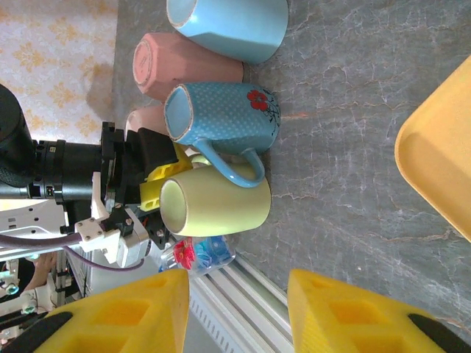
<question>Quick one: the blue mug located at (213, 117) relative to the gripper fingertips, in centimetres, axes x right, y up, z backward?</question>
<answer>(-2.3, 8.8, -17.2)</answer>
